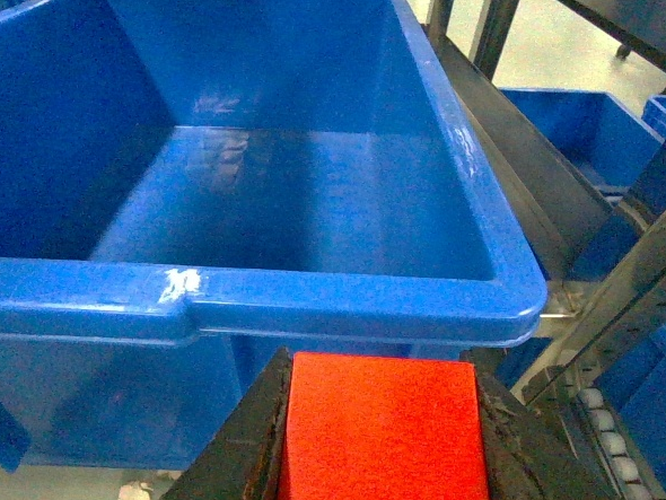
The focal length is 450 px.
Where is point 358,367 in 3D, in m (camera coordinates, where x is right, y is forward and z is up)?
(0.005, 0.081, -0.021)

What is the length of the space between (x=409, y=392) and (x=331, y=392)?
1.4cm

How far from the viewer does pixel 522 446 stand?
0.07 m

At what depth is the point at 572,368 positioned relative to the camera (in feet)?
1.78

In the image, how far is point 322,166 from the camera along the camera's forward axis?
0.55 metres

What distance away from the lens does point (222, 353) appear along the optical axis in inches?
6.70

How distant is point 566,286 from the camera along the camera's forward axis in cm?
40.9

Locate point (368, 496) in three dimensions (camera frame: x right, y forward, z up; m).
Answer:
(0.006, 0.068, -0.038)

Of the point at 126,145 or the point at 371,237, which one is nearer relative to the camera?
the point at 371,237

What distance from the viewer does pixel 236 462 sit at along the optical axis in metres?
0.07

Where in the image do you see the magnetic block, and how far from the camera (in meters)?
(382, 437), 0.073 meters

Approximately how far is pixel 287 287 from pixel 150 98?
530mm

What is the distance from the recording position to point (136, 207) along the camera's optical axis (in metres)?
0.47

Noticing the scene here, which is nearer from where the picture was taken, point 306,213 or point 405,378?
point 405,378

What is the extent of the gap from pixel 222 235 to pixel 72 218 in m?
0.15

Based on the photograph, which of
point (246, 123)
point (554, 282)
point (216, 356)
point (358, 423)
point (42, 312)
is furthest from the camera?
point (246, 123)

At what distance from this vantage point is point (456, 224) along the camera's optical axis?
20.8cm

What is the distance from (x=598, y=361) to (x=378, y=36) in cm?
45.9
